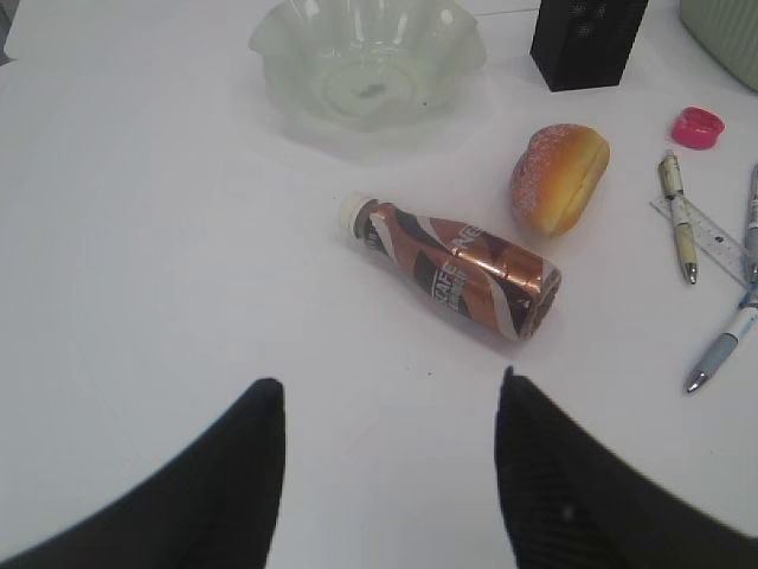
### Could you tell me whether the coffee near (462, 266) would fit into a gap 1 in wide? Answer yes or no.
No.

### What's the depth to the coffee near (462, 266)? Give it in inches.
The depth is 15.0 in.

